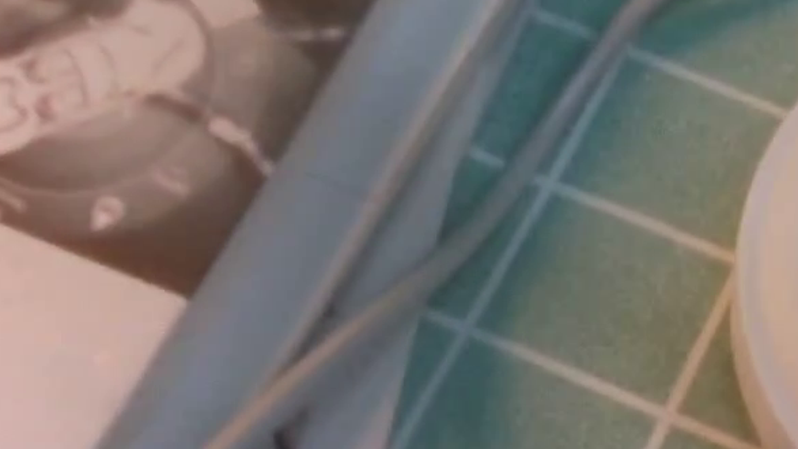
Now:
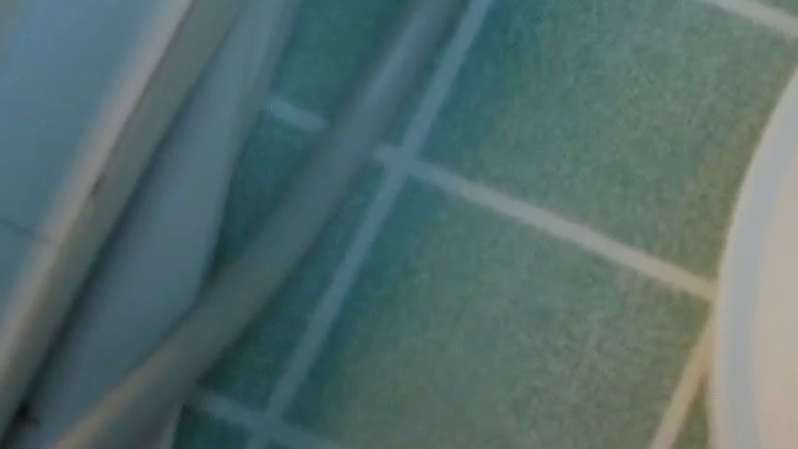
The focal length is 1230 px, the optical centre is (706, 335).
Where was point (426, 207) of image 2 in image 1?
[562, 209]
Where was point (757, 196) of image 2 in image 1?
[762, 181]
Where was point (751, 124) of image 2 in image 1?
[757, 167]
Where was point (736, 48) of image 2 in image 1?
[748, 125]
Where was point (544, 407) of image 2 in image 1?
[632, 321]
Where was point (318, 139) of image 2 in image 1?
[501, 170]
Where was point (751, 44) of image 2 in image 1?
[755, 120]
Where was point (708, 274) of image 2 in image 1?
[731, 249]
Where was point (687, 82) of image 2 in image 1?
[719, 143]
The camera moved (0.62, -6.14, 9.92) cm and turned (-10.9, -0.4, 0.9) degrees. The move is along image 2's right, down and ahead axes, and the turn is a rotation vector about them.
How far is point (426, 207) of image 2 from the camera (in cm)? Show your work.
Same point in image 1: (562, 209)
Lens distortion: small
With the camera's turn undone = (562, 209) rotated by (10.9, 0.4, -0.9) degrees = (561, -33)
Shift in y = -33 - 207 = -240 px
Pixels from centre = -33 - 335 = -368 px
Depth = (focal length * move down - pixels from centre * move ahead) / shift = (1230 * (-6.14) - (-368) * 9.92) / (-240) = (-7552.2 - (-3650.56)) / (-240) = -3901.64 / (-240) = 16.3 cm
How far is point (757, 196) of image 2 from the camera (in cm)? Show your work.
Same point in image 1: (762, 181)
Lens distortion: small
With the camera's turn undone = (762, 181) rotated by (10.9, 0.4, -0.9) degrees = (769, -67)
Shift in y = -67 - 196 = -263 px
Pixels from centre = -67 - 335 = -402 px
Depth = (focal length * move down - pixels from centre * move ahead) / shift = (1230 * (-6.14) - (-402) * 9.92) / (-263) = (-7552.2 - (-3987.84)) / (-263) = -3564.36 / (-263) = 13.6 cm
